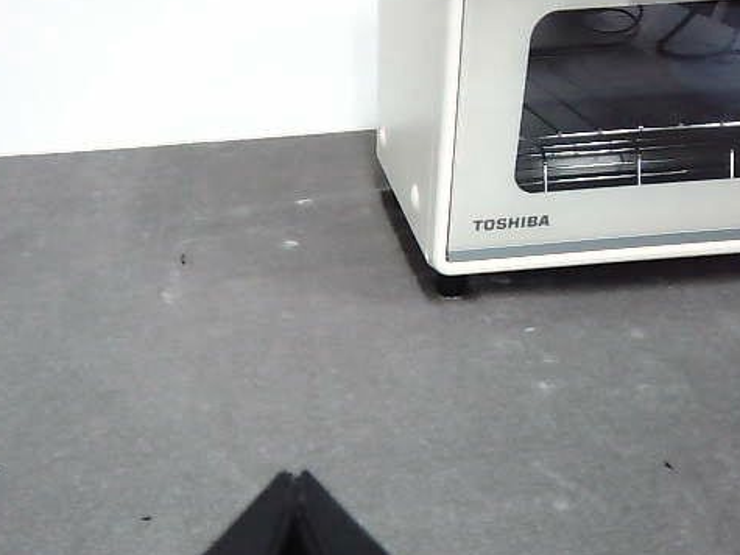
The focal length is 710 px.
is the Toshiba label near 511,225 left of the jaws
=> No
Forward gap along the gripper's axis between gripper tips and the Toshiba label near 511,225? [inches] Roughly is fine. Just the number.
=> 11
